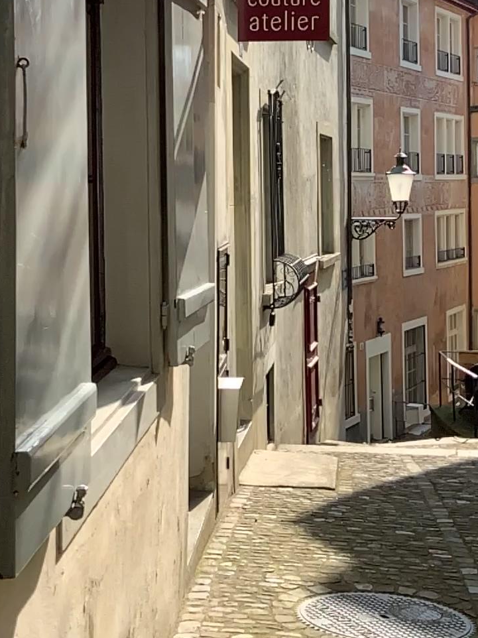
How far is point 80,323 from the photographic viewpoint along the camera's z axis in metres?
2.28

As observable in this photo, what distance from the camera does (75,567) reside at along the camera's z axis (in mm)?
2377

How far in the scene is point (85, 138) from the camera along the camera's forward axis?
8.61ft

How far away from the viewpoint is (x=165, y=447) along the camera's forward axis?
378 cm

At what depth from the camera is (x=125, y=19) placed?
342 cm

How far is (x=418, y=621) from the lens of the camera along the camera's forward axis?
14.0 ft
